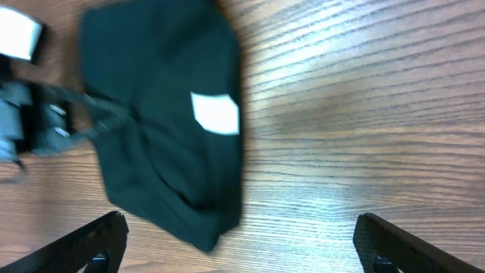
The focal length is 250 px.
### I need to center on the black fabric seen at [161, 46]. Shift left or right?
That's left.

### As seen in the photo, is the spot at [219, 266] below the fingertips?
Yes.

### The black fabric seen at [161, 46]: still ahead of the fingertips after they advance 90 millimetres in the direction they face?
Yes.

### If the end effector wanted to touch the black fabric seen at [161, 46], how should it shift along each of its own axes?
You'd move 82 millimetres to the left, 50 millimetres up and 192 millimetres forward.

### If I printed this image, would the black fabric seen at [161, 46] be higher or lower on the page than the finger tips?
In the image, the black fabric seen at [161, 46] appears higher than the finger tips.

